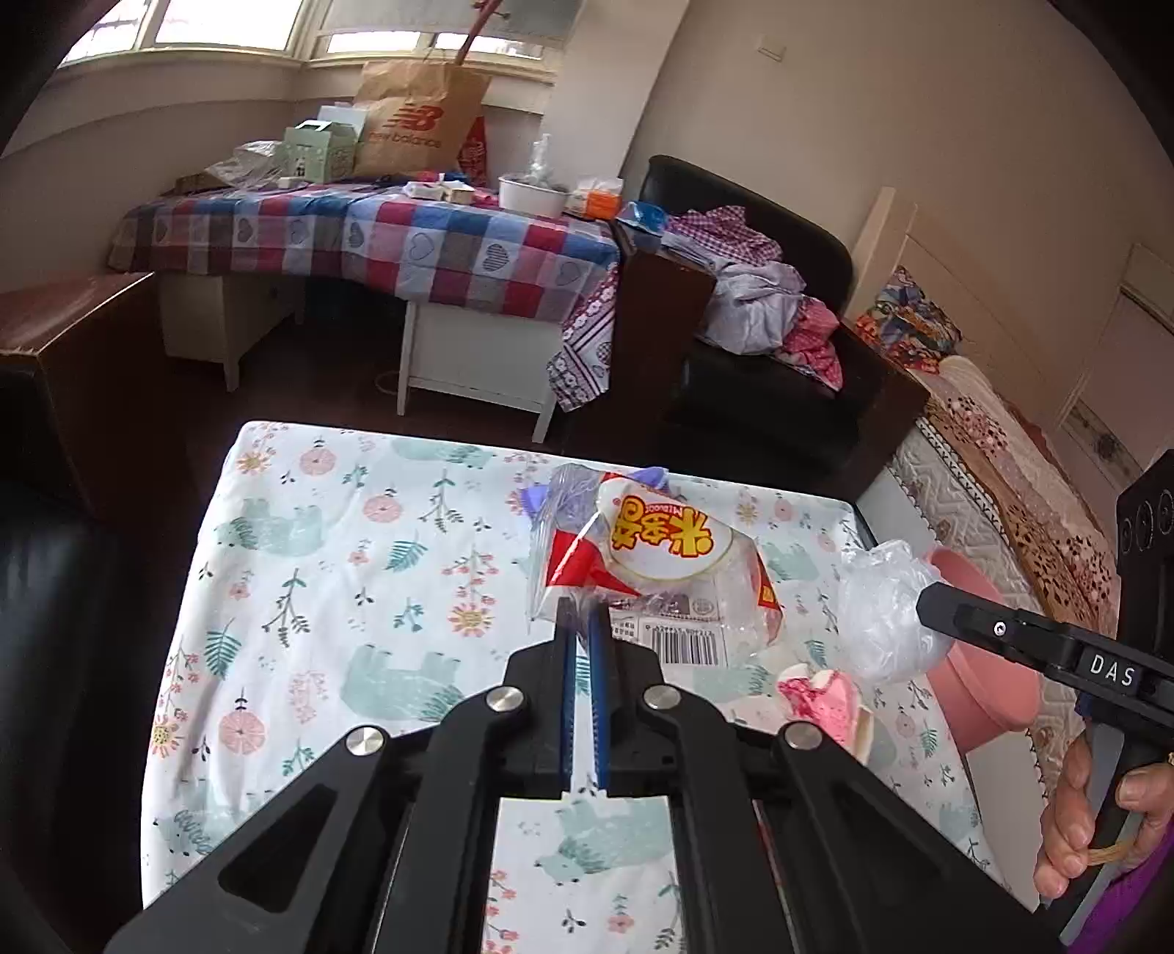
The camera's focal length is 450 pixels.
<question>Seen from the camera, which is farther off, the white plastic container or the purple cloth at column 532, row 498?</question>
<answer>The white plastic container</answer>
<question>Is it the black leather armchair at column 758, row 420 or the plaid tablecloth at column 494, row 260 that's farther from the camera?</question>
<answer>The black leather armchair</answer>
